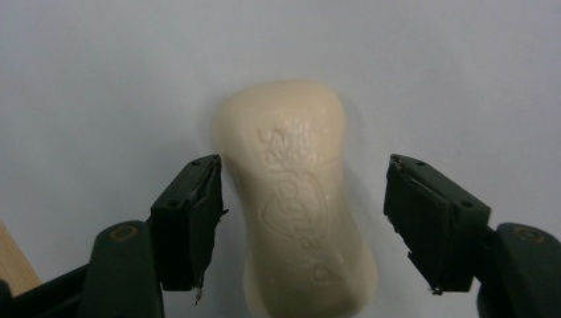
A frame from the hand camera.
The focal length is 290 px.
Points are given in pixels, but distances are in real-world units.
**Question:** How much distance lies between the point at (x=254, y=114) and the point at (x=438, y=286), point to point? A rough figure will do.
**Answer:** ~73 millimetres.

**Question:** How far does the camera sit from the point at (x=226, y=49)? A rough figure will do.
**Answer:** ~130 millimetres.

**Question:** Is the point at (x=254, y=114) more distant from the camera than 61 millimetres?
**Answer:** Yes.

